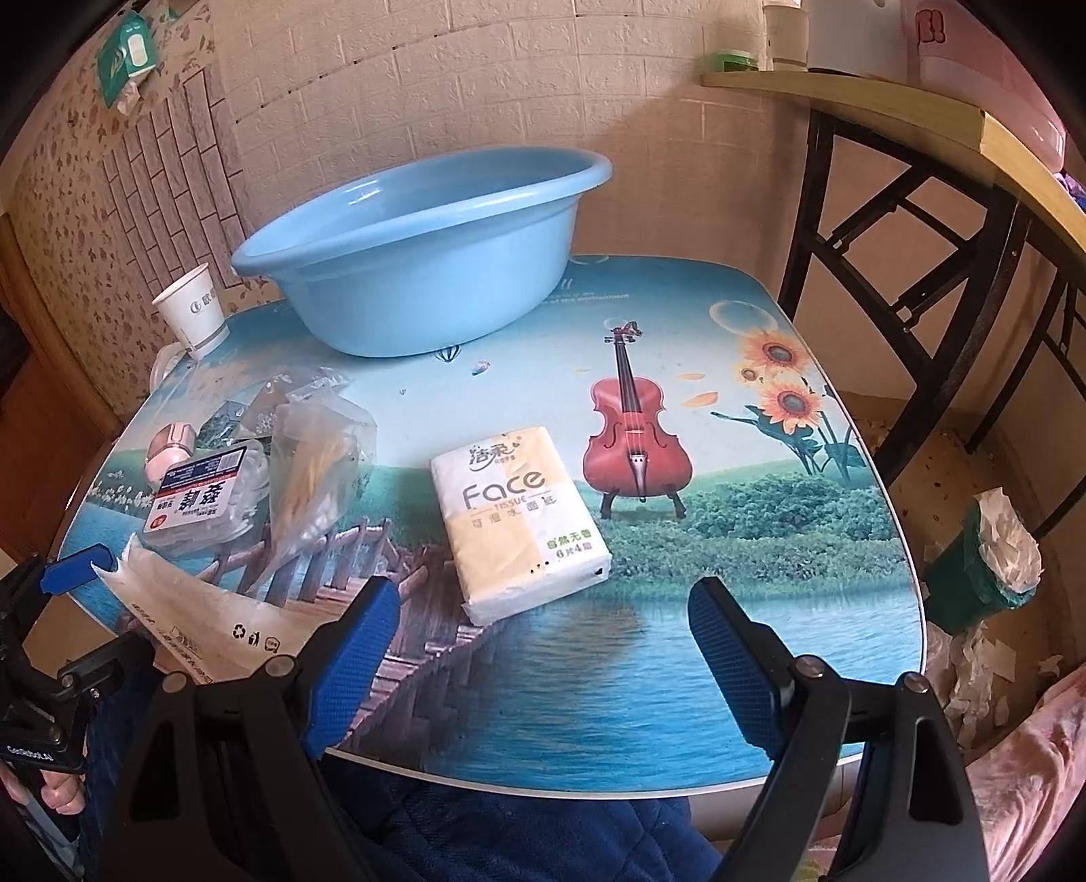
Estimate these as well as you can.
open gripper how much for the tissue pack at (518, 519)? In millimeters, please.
46mm
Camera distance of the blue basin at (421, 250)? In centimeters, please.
16.4cm
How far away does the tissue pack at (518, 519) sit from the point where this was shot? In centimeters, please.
13.3cm
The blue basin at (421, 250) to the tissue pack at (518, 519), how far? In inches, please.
5.0in
